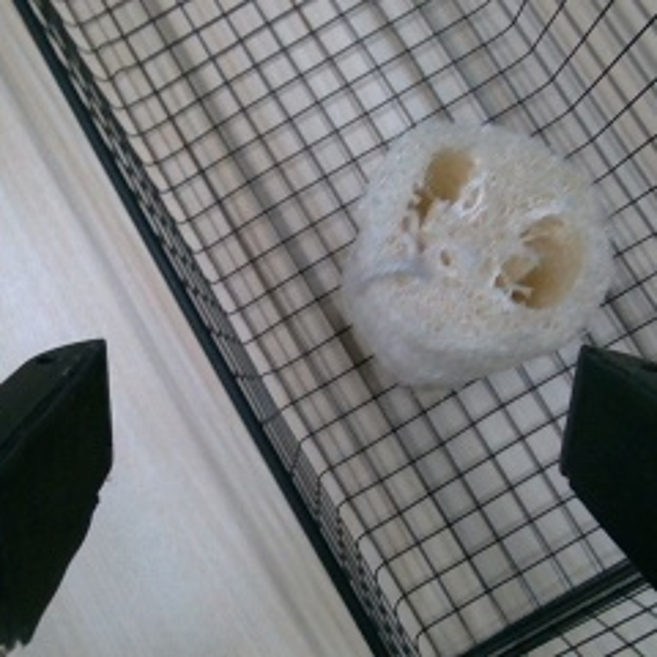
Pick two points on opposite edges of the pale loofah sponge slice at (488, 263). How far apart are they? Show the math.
Actual size ≈ 5.9 cm
Opposite edges: (356, 235), (605, 289)
Apparent size = √((605 − 356)² + (289 − 235)²) = 255 px
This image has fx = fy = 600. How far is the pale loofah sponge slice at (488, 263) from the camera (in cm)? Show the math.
Depth = focal length × actual size ÷ apparent size = 600 × 5.9 ÷ 255 = 13.9 cm
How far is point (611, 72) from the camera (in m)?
0.218
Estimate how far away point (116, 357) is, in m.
0.224
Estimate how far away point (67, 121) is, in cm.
23.2
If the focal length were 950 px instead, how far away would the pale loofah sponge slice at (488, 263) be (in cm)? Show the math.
Depth = focal length × actual size ÷ apparent size = 950 × 5.9 ÷ 255 = 22.0 cm
